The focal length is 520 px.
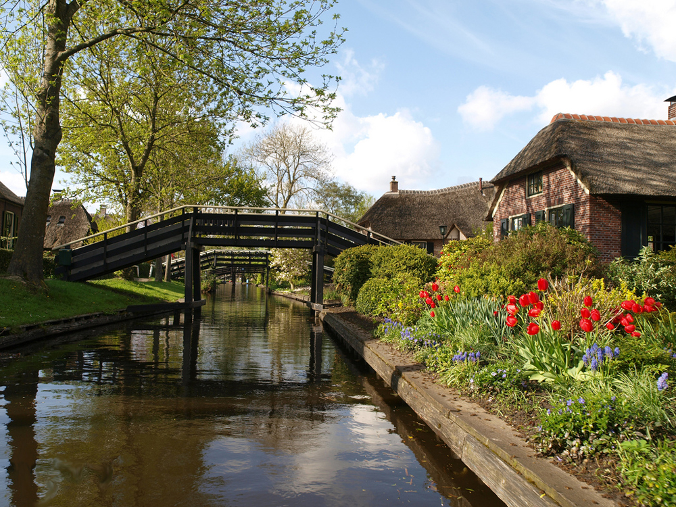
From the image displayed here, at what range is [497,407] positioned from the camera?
192 inches

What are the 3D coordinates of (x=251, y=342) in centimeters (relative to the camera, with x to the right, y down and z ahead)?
(-203, 210, 1217)

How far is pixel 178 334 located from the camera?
1327cm

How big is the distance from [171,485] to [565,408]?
2976 mm

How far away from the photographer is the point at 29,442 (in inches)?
181

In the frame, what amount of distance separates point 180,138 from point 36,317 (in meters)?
15.2

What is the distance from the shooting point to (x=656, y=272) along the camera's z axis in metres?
11.4

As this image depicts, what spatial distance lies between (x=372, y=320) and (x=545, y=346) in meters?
7.97

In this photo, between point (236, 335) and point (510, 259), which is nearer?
point (510, 259)

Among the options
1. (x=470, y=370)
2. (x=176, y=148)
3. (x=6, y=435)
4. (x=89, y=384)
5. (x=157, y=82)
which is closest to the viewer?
(x=6, y=435)

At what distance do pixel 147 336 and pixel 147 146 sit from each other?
1324 centimetres

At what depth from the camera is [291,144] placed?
45.4 metres

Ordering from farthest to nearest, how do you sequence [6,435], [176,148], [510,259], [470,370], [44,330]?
[176,148], [44,330], [510,259], [470,370], [6,435]

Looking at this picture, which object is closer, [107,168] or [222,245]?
[222,245]

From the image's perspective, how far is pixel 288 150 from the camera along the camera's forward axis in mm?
45531

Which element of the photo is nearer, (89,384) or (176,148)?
(89,384)

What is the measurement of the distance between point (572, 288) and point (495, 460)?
171 inches

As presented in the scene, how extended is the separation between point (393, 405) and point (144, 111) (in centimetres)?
2101

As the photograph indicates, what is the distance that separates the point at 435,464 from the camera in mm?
4512

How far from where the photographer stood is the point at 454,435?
469 centimetres

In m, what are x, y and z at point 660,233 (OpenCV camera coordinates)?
(11.23, -0.69, 17.97)

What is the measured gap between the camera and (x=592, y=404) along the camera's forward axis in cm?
362

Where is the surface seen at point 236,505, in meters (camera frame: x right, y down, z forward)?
(-0.70, 1.72, 3.53)
